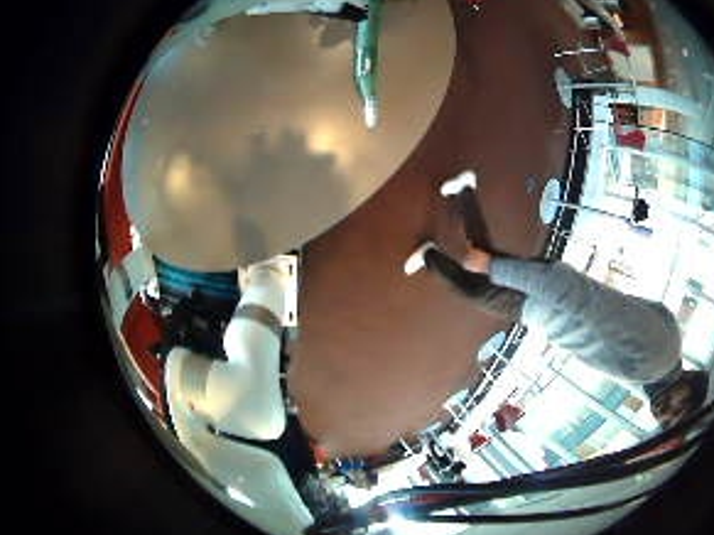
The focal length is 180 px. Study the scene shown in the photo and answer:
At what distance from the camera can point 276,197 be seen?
0.29 meters

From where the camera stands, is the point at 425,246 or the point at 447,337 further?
the point at 447,337

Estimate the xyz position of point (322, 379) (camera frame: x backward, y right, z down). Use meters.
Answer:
(-1.711, -0.391, 1.054)

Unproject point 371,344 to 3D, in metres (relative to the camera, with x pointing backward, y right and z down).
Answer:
(-1.620, 0.098, 0.682)

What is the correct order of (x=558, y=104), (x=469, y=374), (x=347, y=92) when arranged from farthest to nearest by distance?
(x=469, y=374) → (x=558, y=104) → (x=347, y=92)

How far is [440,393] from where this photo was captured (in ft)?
8.18

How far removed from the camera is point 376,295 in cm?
139.5

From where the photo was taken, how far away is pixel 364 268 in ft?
4.20

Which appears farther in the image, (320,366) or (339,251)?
(320,366)

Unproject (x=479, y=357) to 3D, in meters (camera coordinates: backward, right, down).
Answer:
(-2.310, 1.749, 1.496)

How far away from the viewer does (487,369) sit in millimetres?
2481

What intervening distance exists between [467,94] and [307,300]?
1.84 m

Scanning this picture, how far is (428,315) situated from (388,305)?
43.7cm

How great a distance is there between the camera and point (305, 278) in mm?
1237

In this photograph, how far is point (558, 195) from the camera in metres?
1.17

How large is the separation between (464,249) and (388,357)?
126.4 centimetres

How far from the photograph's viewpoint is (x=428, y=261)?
1.15 metres

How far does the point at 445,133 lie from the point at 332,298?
1.37m

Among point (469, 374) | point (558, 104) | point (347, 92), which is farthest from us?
point (469, 374)

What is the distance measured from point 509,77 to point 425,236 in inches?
65.16

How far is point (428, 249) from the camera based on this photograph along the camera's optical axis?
1.25 meters

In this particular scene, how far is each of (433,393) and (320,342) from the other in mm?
2119

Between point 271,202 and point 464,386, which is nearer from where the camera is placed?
point 271,202
